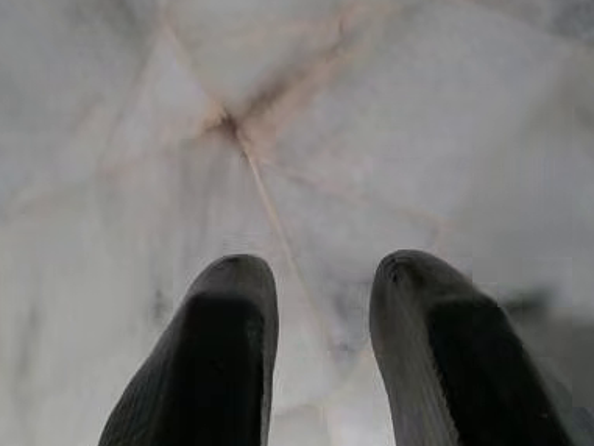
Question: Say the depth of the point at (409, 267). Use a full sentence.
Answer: In this image, the depth of the point at (409, 267) is roughly 0.090 metres.

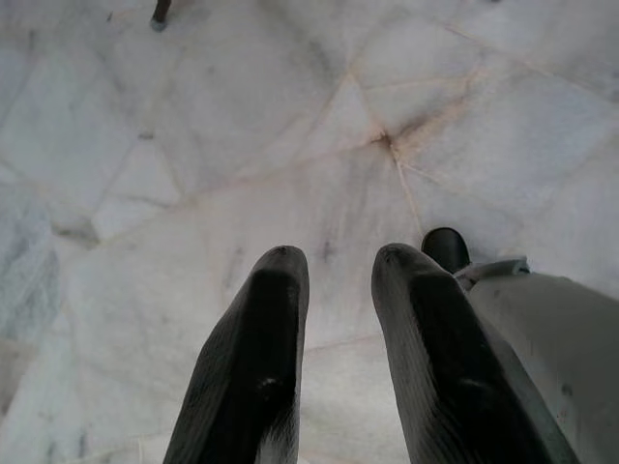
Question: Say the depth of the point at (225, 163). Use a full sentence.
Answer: In this image, the depth of the point at (225, 163) is roughly 0.741 metres.

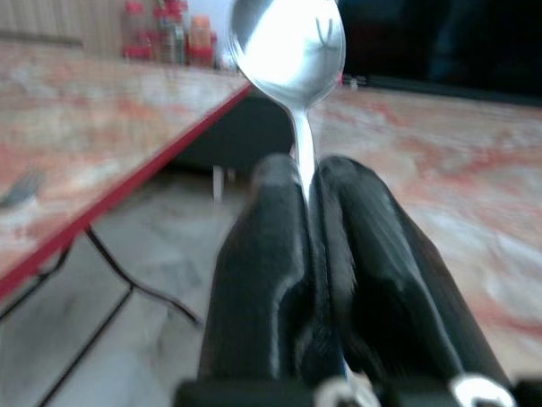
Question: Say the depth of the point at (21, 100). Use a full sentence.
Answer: In this image, the depth of the point at (21, 100) is roughly 0.576 metres.

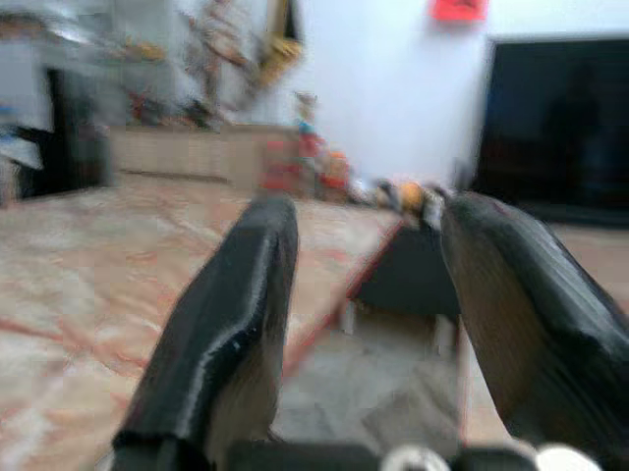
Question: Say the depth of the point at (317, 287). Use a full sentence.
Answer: In this image, the depth of the point at (317, 287) is roughly 0.470 metres.

